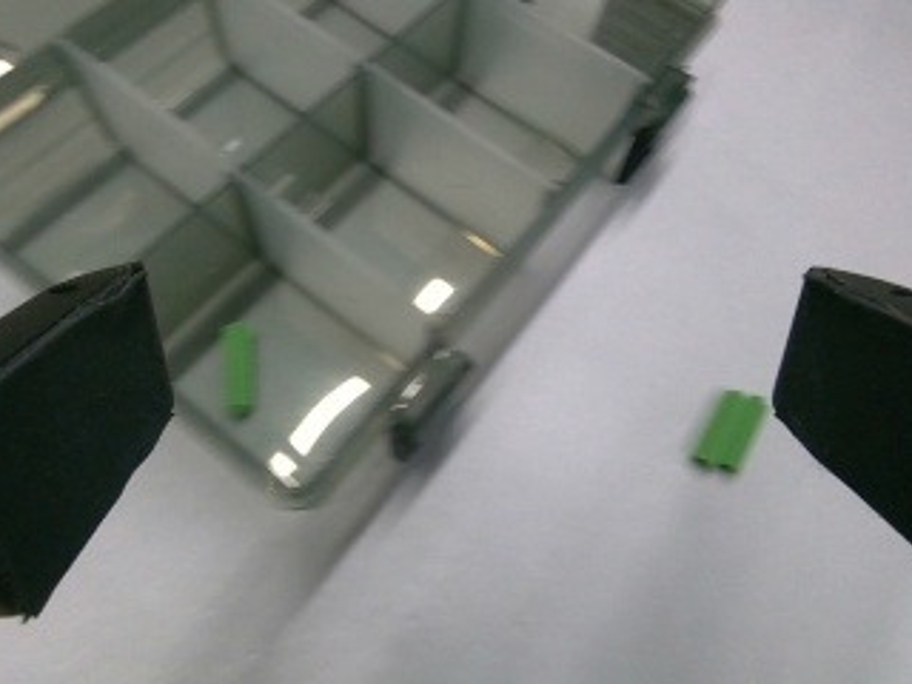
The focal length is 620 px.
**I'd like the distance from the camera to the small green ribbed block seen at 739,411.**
Estimated at 178 mm.

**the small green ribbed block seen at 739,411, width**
13 mm, roughly.

